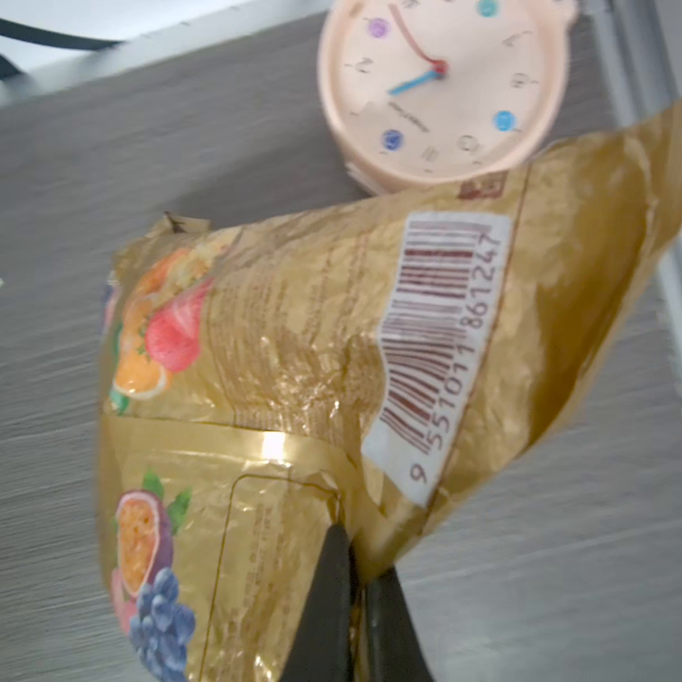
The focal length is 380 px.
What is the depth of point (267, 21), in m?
0.257
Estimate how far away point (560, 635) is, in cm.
21.1
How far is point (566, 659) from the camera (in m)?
0.209
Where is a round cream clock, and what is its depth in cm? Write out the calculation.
Pixel: (443, 89)
Opposite edges: (320, 97), (562, 97)
Size in the image = 562 - 320 = 242 px
Real size ≈ 12.4 cm
Distance from the camera = focal length * real size / size in the image = 380 * 12.4 / 242 = 19.5 cm
